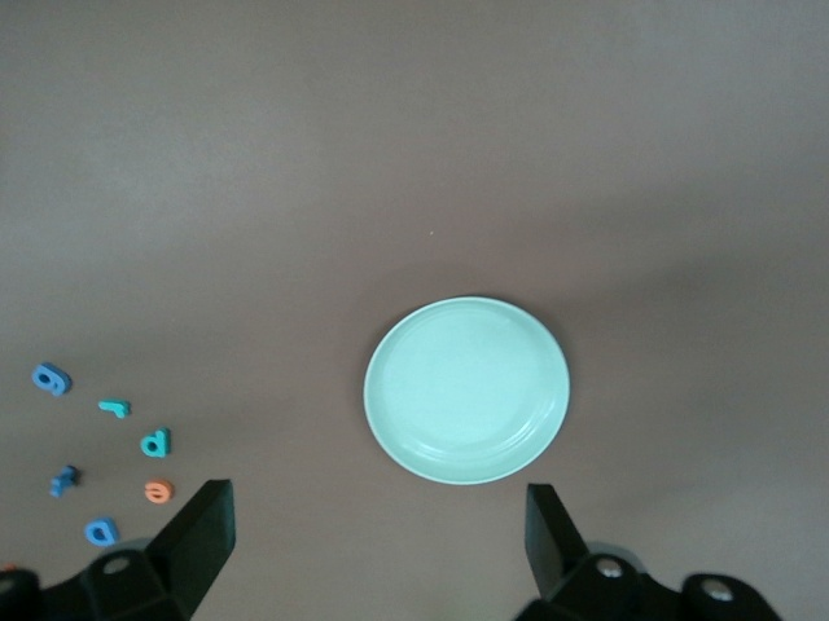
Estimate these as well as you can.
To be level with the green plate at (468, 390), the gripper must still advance 0.335m.
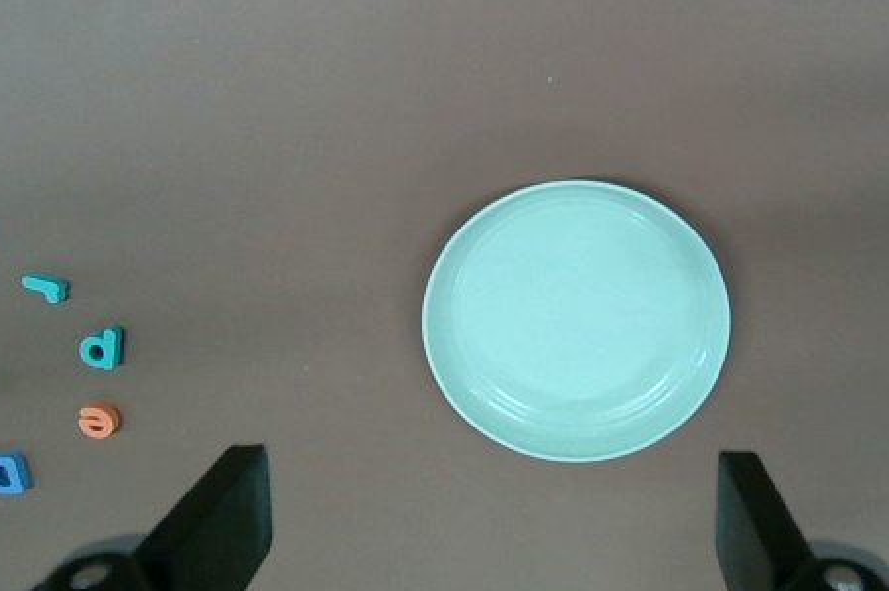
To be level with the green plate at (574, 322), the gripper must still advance 0.341m.
